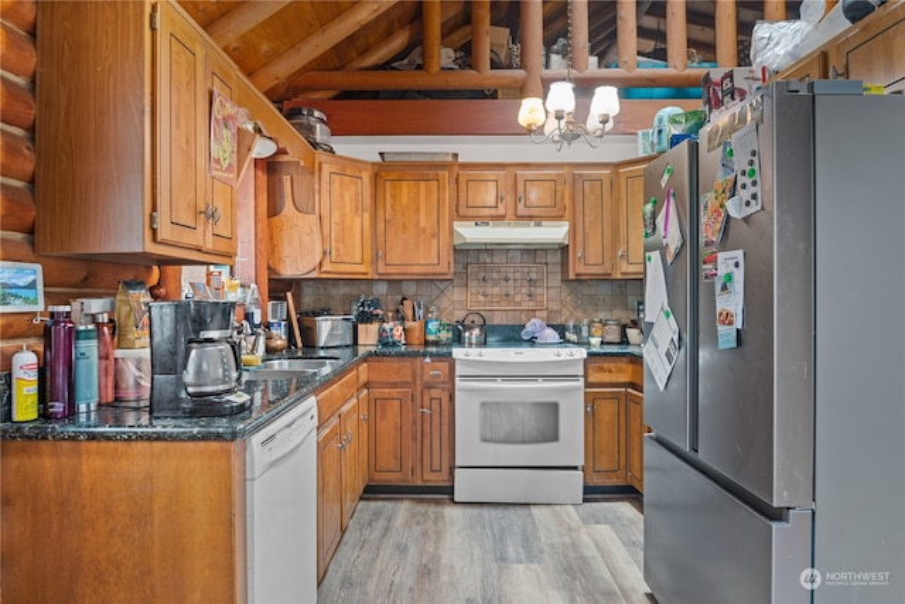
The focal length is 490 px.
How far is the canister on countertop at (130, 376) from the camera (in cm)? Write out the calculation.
Edge pixels: (132, 348), (133, 405)
Real span ≈ 18.0 cm
Apparent span = √((133 − 132)² + (405 − 348)²) = 57 px
Depth = focal length × real span ÷ apparent span = 490 × 18.0 ÷ 57 = 154.7 cm
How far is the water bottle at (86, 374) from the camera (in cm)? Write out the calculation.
Edge pixels: (86, 325), (86, 413)
Real span ≈ 25.9 cm
Apparent span = 413 − 325 = 88 px
Depth = focal length × real span ÷ apparent span = 490 × 25.9 ÷ 88 = 144.2 cm
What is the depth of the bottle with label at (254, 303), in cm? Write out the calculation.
Edge pixels: (252, 283), (254, 328)
Real span ≈ 26.1 cm
Apparent span = √((254 − 252)² + (328 − 283)²) = 45 px
Depth = focal length × real span ÷ apparent span = 490 × 26.1 ÷ 45 = 284.2 cm
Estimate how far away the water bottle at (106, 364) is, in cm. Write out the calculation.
Edge pixels: (104, 312), (108, 404)
Real span ≈ 28.9 cm
Apparent span = √((108 − 104)² + (404 − 312)²) = 92 px
Depth = focal length × real span ÷ apparent span = 490 × 28.9 ÷ 92 = 153.9 cm
